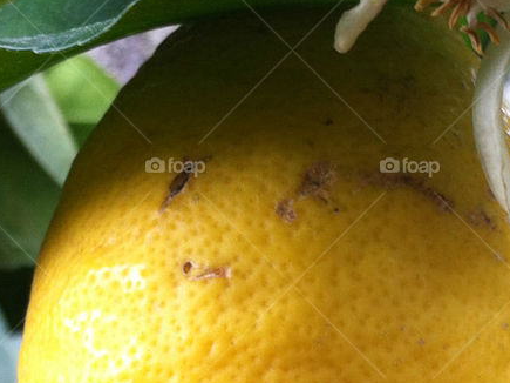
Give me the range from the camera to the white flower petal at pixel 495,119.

approx. 6.5 inches

